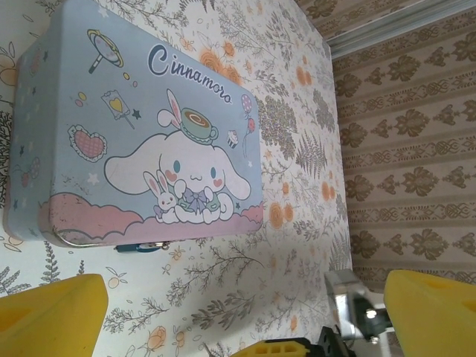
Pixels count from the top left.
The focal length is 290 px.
How much reach is still needed along the approach axis to get level with the pale blue Cinnamoroll tin at (x=149, y=134), in cm?

9.6

Check whether the pale blue Cinnamoroll tin at (x=149, y=134) lies right of the TCP. Yes or no?

no

